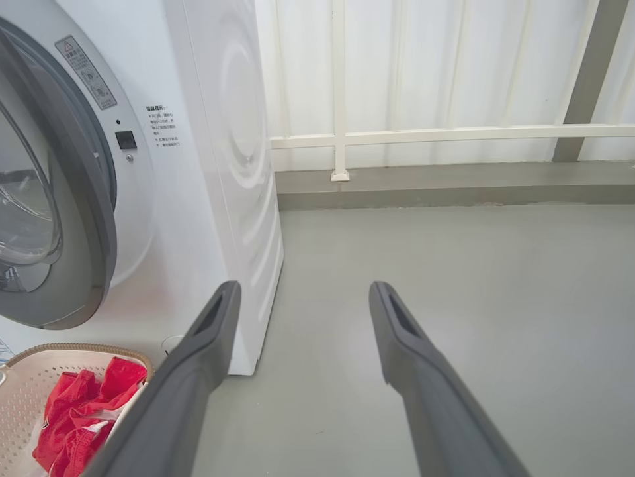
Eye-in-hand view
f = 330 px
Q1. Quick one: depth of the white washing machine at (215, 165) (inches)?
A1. 17.6 inches.

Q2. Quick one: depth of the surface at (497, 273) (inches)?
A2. 35.7 inches.

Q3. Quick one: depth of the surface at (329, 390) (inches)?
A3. 23.8 inches.

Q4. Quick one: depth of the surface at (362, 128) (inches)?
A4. 52.6 inches.

